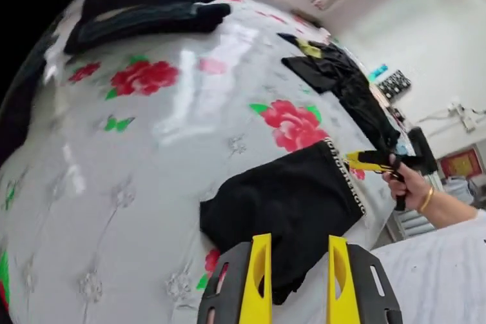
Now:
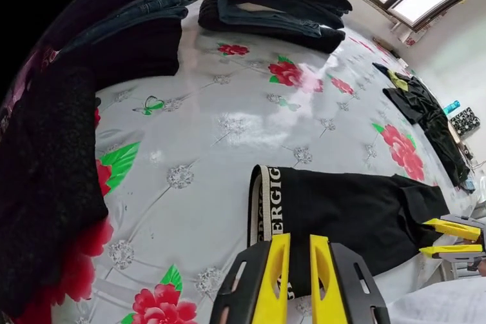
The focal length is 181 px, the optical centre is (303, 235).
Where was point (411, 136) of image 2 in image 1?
[315, 108]
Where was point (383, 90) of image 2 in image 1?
[282, 59]
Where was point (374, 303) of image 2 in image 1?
on the gripper
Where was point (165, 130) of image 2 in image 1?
out of view
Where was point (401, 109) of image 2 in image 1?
[306, 78]
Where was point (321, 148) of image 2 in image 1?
[154, 169]
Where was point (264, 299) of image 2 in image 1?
moved
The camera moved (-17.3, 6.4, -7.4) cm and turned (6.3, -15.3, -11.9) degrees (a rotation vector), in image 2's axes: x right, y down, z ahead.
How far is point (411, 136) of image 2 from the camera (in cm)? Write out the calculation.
Match in image 1: (315, 108)
Lens distortion: too large to triangulate
Depth ≈ 59.3 cm
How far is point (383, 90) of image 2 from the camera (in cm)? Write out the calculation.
Match in image 1: (282, 59)
Lens distortion: too large to triangulate
Depth ≈ 62.2 cm
